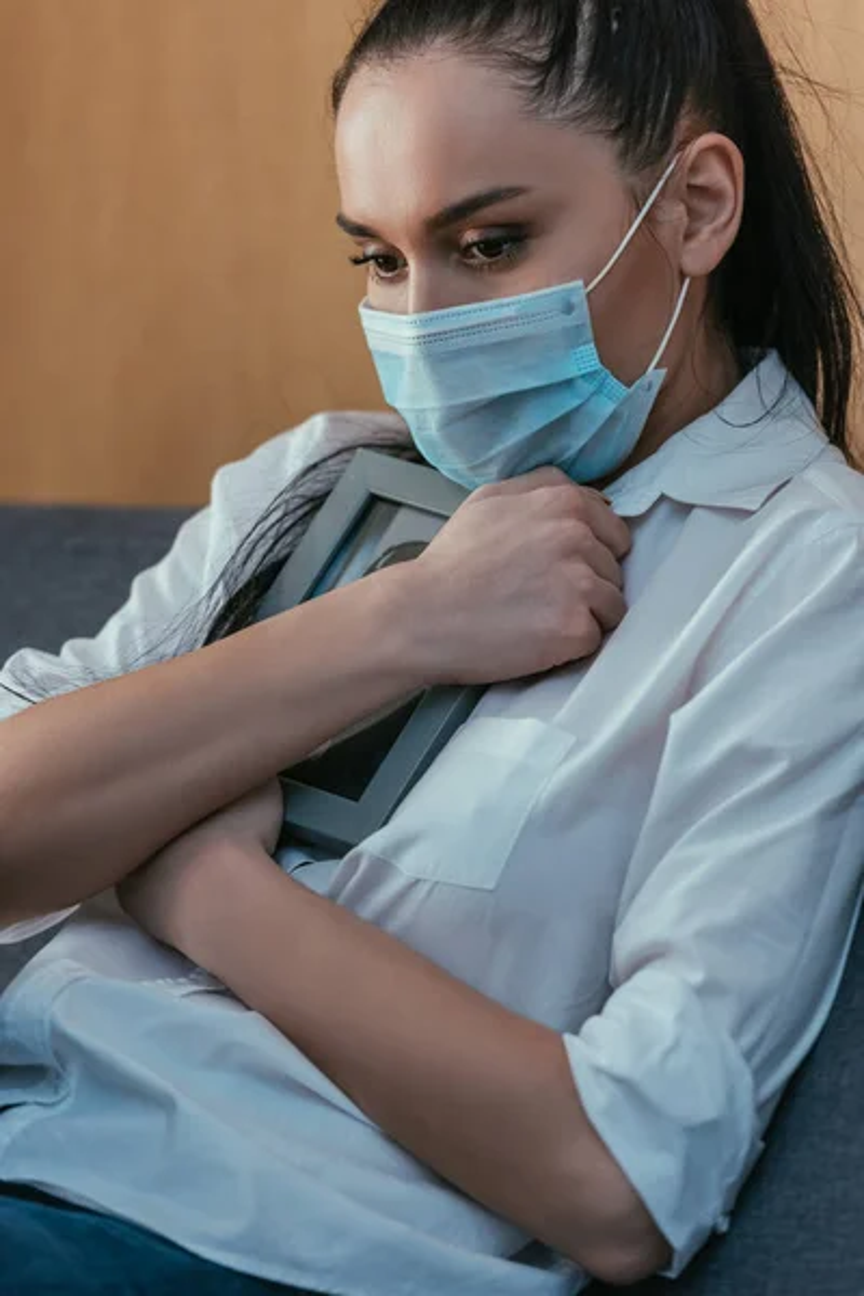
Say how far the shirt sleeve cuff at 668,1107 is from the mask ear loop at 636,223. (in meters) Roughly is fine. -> 0.4 m
